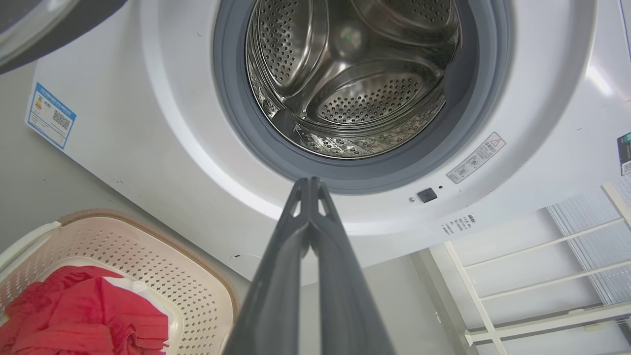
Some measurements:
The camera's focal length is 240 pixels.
Query: Pixel (92, 23) is how far from the camera, in millimeters? Answer in JSON.
Result: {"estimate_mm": 221}
Query: Determine whether pixel (352, 69) is positioned at a distance of less than 900 millimeters from the camera. Answer in JSON.
Result: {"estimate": true}
Query: Which object has the greater depth, pixel (219, 318) or pixel (550, 100)? Answer in JSON.
Result: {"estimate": "pixel (219, 318)"}
